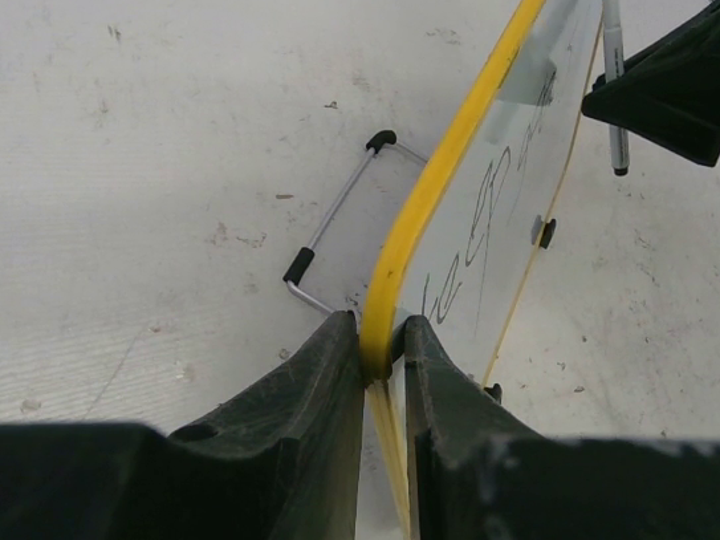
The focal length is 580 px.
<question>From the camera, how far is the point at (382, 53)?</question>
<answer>0.483 meters.</answer>
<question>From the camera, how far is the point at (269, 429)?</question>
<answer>0.077 meters.</answer>
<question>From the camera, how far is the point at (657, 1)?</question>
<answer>0.714 meters.</answer>
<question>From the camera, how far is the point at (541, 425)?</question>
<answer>0.428 meters.</answer>
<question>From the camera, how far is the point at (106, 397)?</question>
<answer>0.319 meters.</answer>
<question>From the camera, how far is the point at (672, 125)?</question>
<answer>0.298 meters.</answer>
